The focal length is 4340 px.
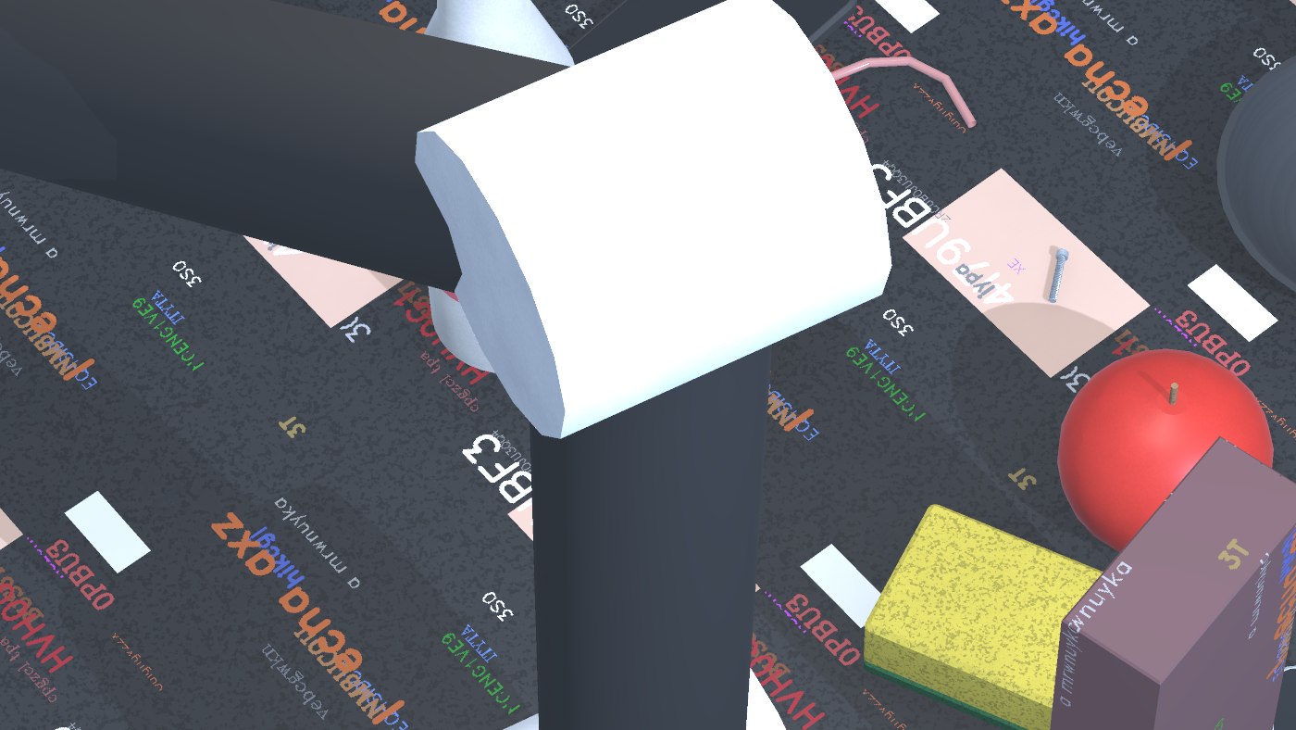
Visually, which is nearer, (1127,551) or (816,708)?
(1127,551)

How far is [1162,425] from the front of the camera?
1.50 metres

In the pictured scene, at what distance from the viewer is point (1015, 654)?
1499mm

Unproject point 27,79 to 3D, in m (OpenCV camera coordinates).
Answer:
(-0.165, -0.076, 1.153)

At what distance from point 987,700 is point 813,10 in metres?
0.32

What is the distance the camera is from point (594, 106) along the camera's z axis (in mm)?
1017

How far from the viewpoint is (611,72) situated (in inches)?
40.46

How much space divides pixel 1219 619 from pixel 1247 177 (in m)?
0.33

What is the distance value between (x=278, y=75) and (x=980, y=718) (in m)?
0.51

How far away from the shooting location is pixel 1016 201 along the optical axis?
1.64 meters

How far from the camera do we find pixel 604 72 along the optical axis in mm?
1028

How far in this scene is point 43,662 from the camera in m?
1.54

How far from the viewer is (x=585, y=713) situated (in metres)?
1.23

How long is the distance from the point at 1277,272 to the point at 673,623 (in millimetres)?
477

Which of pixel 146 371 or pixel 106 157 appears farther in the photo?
pixel 146 371

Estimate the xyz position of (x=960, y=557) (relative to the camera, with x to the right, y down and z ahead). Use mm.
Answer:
(109, 67, 1521)

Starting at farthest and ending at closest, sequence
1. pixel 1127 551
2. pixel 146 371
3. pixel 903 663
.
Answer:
pixel 146 371 > pixel 903 663 > pixel 1127 551
